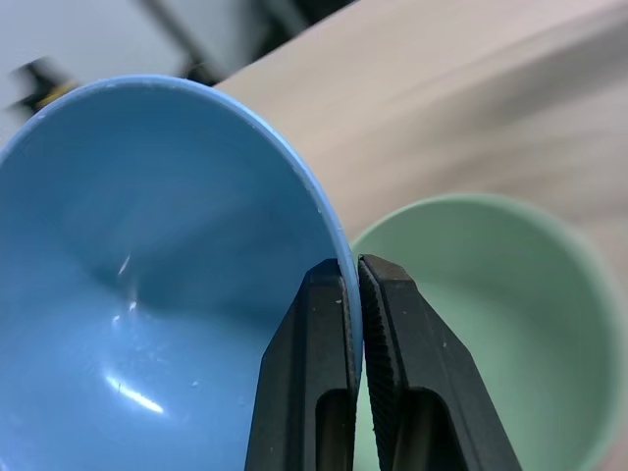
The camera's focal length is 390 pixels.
Checking: how far is pixel [266, 354] from my camera right now?
1) 6.6 cm
2) 14.0 cm
3) 62.9 cm
4) 29.7 cm
1
Which is further into the scene, pixel [325, 333] or pixel [33, 262]?
1) pixel [325, 333]
2) pixel [33, 262]
2
What's the depth to pixel [66, 197]?
1) 12.6 cm
2) 6.6 cm
1
what is distance of pixel [469, 104] to the camera
1) 66.6 cm
2) 33.2 cm
2
Which is further off, pixel [218, 278] or pixel [483, 146]?
1) pixel [218, 278]
2) pixel [483, 146]
2
Now find how far pixel [33, 262] is from pixel [483, 146].
1) 29.1 cm
2) 15.2 cm
1
